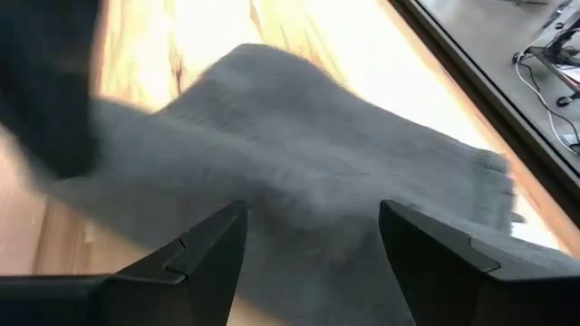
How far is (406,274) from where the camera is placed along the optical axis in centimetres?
8.6

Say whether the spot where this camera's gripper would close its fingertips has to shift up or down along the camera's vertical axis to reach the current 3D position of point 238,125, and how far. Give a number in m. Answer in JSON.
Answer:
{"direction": "up", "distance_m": 0.042}

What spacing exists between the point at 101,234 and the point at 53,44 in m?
0.09

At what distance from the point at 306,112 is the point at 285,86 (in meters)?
0.02

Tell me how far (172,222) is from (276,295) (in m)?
0.06

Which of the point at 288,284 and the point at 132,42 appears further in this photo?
the point at 132,42

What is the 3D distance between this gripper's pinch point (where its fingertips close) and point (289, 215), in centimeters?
3.7

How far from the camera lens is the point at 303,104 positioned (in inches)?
7.92

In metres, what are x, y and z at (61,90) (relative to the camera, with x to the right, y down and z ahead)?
(-0.080, -0.026, 0.101)

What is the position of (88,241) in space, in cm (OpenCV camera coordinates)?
(-9.7, 3.7, 14.0)

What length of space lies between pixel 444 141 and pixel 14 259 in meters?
0.25

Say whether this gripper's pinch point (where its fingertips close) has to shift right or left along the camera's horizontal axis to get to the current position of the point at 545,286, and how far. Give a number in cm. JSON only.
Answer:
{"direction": "right", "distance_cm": 2.9}

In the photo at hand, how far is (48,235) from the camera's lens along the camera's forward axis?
0.14 m

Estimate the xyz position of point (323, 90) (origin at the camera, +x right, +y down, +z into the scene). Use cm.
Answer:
(2.4, -5.3, 21.1)

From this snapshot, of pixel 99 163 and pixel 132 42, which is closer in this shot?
pixel 99 163

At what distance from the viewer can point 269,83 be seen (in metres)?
0.20

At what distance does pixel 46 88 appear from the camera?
9.8 centimetres

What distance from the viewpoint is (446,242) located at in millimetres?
71

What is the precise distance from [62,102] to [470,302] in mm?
136

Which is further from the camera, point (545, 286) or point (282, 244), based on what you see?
point (282, 244)

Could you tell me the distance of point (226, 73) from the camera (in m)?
0.20

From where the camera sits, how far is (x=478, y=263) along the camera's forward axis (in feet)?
0.20

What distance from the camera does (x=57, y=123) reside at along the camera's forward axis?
4.22 inches

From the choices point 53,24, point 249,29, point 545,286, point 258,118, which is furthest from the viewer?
point 249,29

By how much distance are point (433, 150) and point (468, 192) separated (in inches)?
1.38

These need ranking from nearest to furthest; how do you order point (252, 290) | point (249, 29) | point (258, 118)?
point (252, 290), point (258, 118), point (249, 29)

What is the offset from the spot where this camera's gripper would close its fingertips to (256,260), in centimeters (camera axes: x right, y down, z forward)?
(-2.7, 2.6, 2.8)
